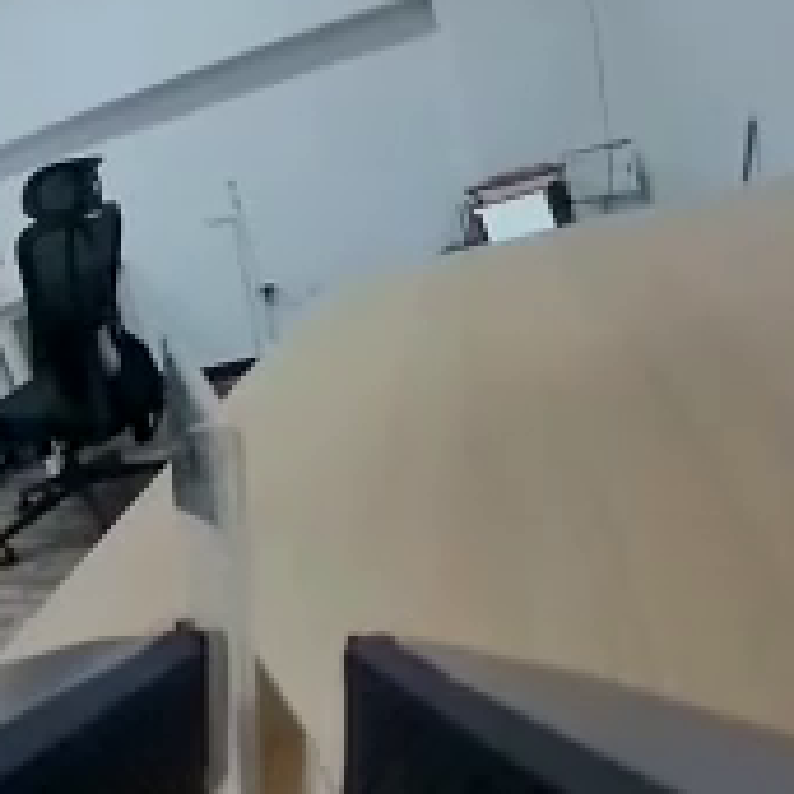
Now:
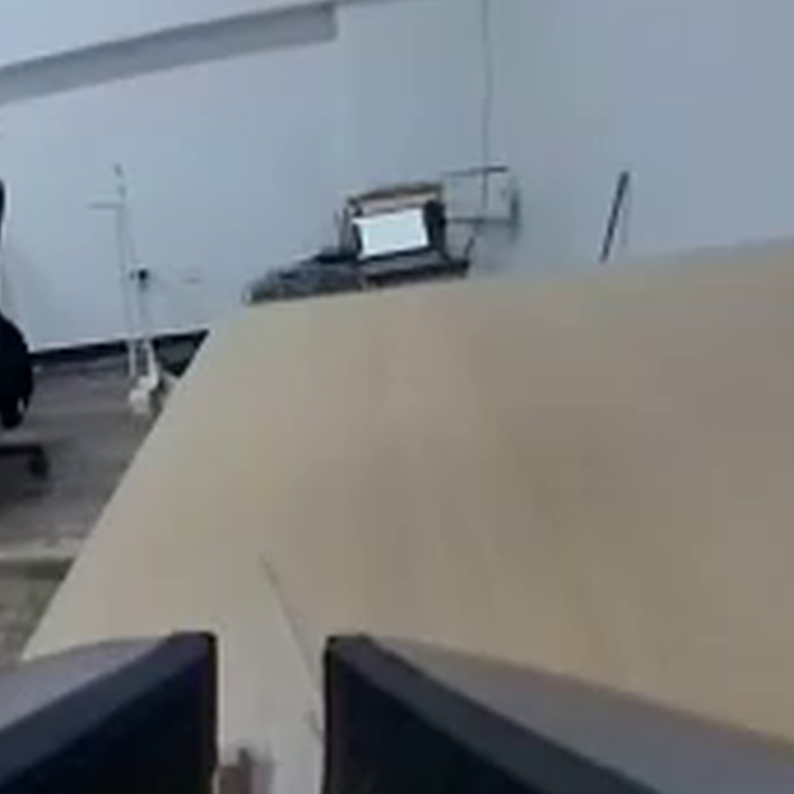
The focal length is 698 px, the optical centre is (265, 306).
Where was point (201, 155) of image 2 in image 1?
[315, 164]
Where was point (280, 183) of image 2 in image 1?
[400, 183]
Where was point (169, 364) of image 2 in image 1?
hidden
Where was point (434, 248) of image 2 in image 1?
[559, 228]
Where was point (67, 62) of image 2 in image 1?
[174, 89]
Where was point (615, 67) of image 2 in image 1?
[723, 9]
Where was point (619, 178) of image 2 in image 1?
[746, 128]
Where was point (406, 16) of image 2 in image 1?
out of view
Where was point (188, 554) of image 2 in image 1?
[259, 472]
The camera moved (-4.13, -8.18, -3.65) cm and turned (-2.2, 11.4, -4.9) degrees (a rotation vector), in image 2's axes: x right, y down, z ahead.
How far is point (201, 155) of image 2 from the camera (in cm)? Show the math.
Match in image 1: (315, 164)
Lens distortion: small
Corrected for the turn = (315, 164) rotated by (2.2, -11.4, 4.9) degrees = (189, 134)
Disparity in y = 134 - 155 = -21 px
Pixels from centre = 134 - 306 = -172 px
Depth = (focal length · move down - pixels from centre · move ahead) / disparity = (698 · (-8.18) - (-172) · (-3.65)) / (-21) = (-5709.64 - 627.8) / (-21) = -6337.44 / (-21) = 301.8 cm
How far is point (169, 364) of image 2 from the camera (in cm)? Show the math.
Match in image 1: hidden, so can't triangulate
Estimated depth ≈ 314.6 cm
